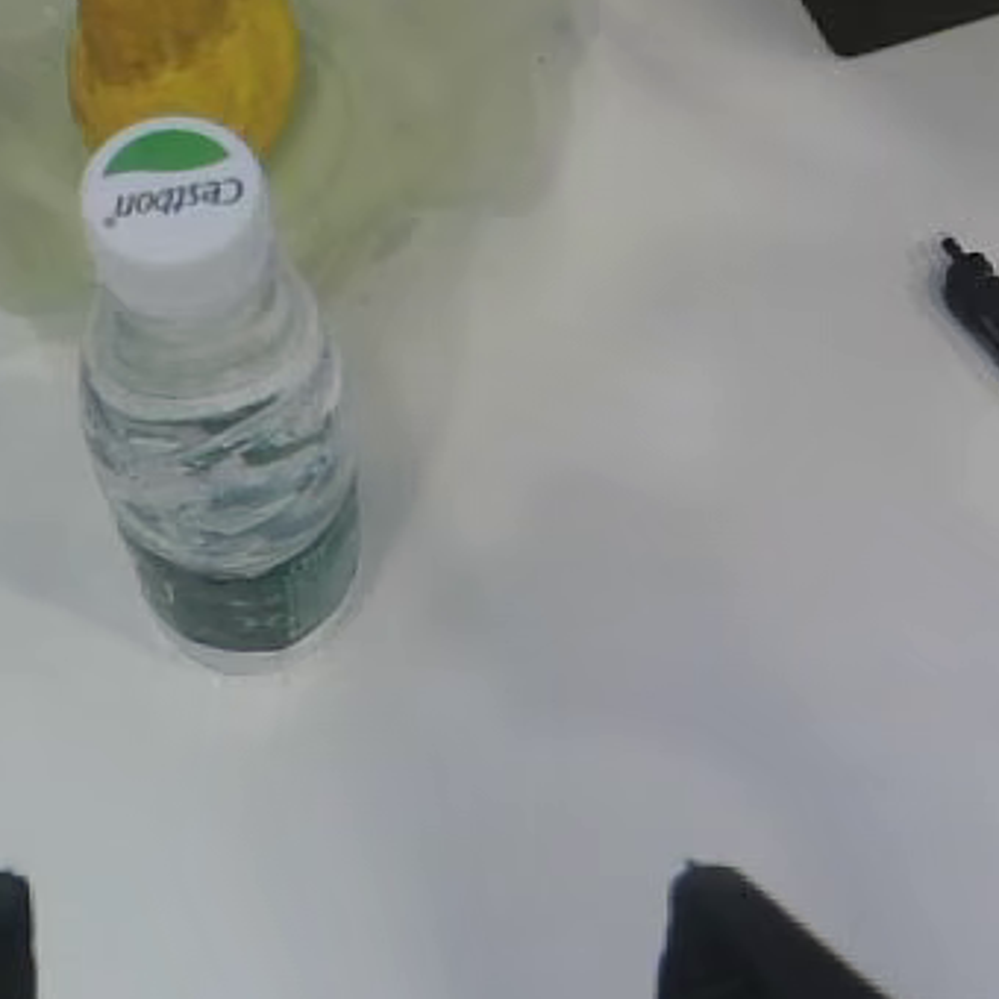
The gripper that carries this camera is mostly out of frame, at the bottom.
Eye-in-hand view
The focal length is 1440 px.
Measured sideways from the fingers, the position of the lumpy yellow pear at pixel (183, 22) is 42 mm to the left.
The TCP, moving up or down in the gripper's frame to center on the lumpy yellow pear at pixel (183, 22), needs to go 75 mm up.
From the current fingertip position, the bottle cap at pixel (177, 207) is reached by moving 27 mm to the left, 46 mm up and 146 mm forward.
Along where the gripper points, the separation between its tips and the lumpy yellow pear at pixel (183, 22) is 322 mm.
